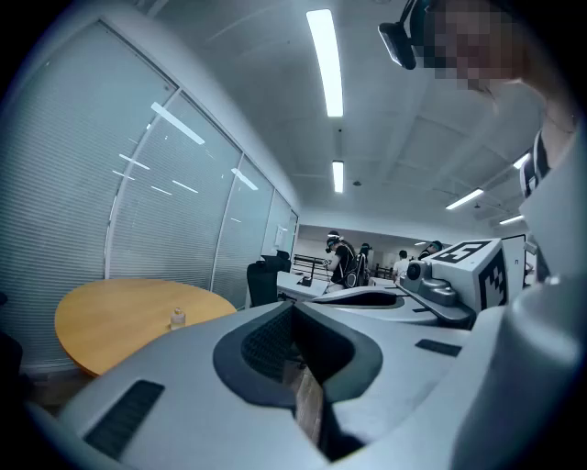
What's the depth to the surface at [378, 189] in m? 3.90 m, roughly.
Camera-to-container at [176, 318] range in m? Maybe 0.43 m.
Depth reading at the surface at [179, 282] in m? Its depth is about 1.09 m.
